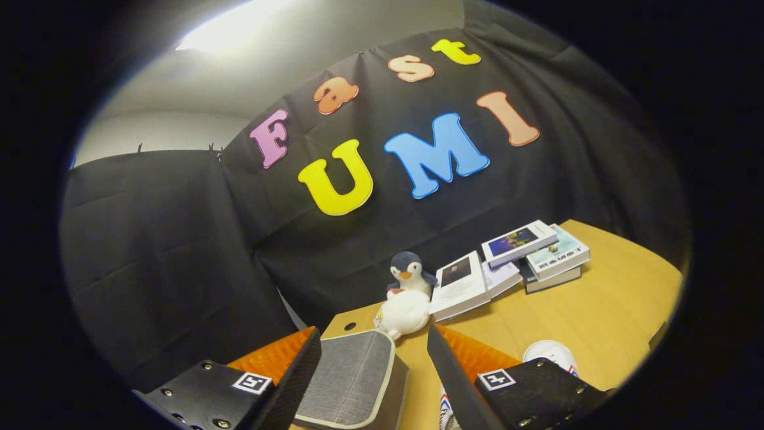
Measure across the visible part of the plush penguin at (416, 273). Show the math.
Actual span ≈ 15.0 cm
Opposite edges: (390, 269), (435, 277)
Span in the image = √((435 - 390)² + (277 - 269)²) = 46 px
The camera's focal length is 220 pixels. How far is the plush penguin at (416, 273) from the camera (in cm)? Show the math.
Distance from the camera = focal length × actual span / span in the image = 220 × 15.0 / 46 = 71.7 cm
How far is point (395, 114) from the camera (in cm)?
76.4
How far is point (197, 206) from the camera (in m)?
0.853
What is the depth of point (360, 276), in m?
1.019
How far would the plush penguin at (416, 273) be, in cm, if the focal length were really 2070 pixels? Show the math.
Distance from the camera = focal length × actual span / span in the image = 2070 × 15.0 / 46 = 675.0 cm
